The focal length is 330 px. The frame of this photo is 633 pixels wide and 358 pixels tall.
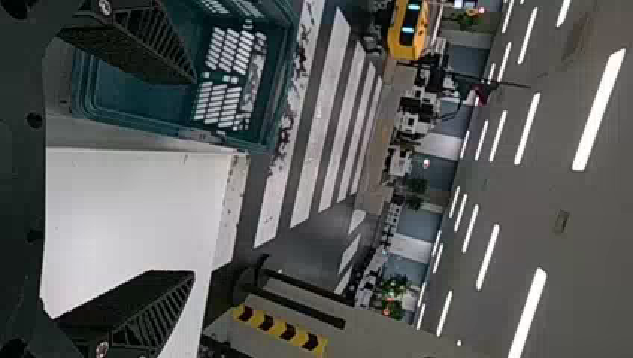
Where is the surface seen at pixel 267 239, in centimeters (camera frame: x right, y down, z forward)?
(-44.1, 56.3, 294.2)

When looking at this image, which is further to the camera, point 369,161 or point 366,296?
point 366,296

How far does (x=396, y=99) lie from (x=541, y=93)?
2.94 m

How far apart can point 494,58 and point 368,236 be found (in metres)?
7.73

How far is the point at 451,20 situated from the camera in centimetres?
1378.4

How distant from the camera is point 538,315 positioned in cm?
347.2

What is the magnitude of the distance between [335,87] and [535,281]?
318.1 centimetres

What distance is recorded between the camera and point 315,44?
9.274ft

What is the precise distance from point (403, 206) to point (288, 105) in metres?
13.68

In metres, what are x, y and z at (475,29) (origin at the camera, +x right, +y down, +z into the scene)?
(6.878, -6.445, 13.910)

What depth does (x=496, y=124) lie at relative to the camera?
8.43m

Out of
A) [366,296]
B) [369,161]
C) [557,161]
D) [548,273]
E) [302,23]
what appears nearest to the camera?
[302,23]

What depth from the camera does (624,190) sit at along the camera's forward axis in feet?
8.54

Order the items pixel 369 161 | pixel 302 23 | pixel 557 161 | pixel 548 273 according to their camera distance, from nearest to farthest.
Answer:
1. pixel 302 23
2. pixel 548 273
3. pixel 557 161
4. pixel 369 161

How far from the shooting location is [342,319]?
236.6 centimetres

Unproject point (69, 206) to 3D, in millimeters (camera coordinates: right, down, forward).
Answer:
(-301, 36, 391)

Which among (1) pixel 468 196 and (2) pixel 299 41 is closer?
(2) pixel 299 41

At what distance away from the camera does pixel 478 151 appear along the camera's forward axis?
10271 millimetres

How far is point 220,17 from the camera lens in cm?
52.3

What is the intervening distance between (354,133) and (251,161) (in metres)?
3.05

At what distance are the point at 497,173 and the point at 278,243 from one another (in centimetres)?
575.0

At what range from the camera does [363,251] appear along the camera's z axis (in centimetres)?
1084.7

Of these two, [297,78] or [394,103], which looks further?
[394,103]
